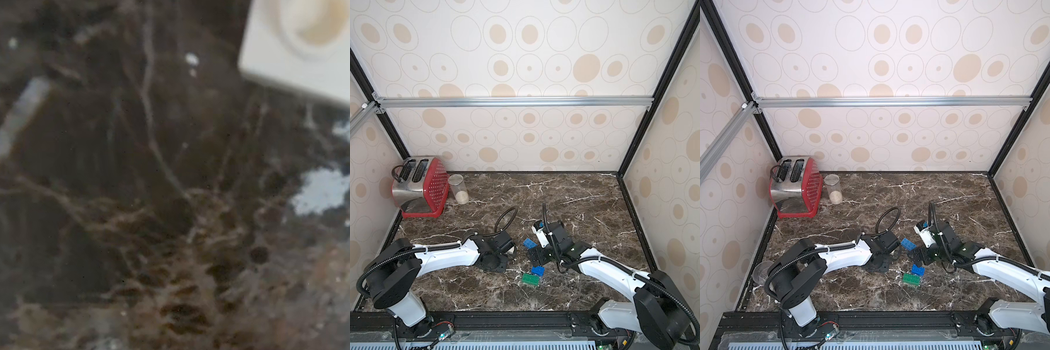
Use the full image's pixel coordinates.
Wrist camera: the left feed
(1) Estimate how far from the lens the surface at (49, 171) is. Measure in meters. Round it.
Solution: about 0.09 m
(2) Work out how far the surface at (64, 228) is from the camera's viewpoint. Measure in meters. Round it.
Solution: about 0.09 m
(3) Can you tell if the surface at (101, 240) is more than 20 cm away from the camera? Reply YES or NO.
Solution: NO
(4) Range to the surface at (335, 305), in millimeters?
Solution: about 83 mm
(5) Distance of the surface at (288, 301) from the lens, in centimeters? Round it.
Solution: about 8 cm
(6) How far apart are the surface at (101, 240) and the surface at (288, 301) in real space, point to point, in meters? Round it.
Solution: about 0.04 m
